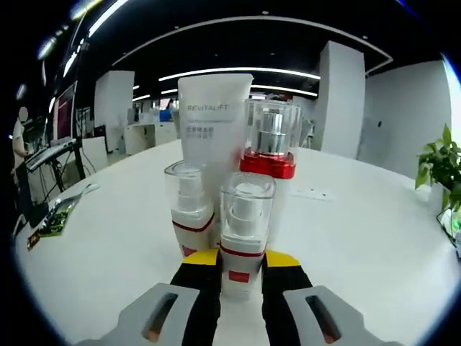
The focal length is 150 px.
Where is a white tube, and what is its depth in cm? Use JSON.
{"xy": [213, 137], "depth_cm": 10.5}
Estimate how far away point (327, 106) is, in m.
1.966
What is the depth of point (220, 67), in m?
3.719
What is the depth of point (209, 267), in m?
0.077
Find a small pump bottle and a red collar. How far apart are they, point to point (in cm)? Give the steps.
Small pump bottle: at (245, 235), depth ≈ 8.3 cm
Red collar: at (270, 155), depth ≈ 9.9 cm
Difference in the image plane ≈ 5.1 cm
Depth difference = 9.9 − 8.3 = 1.6 cm
Total distance = √(difference in the image plane² + depth difference²) = √(5.1² + 1.6²) = 5.3 cm
